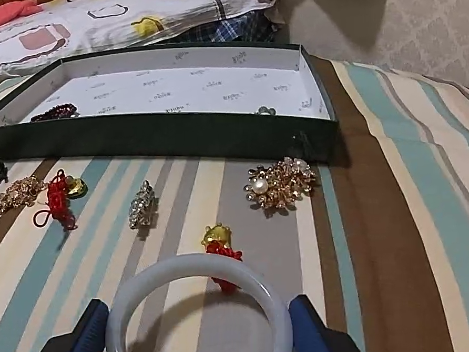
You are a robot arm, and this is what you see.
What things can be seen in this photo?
Open box, brooches, red charms, pale bangle, striped bedding, gripper

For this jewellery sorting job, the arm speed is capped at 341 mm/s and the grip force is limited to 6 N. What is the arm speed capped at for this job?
The arm speed is capped at 341 mm/s.

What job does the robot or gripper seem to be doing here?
It seems to be picking up jewellery, perhaps to put it in the open box.

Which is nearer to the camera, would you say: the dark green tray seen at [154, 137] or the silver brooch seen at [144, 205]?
The silver brooch is the nearer one.

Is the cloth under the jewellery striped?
Yes, the cloth has stripes.

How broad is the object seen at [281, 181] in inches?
It measures about 1.2 in.

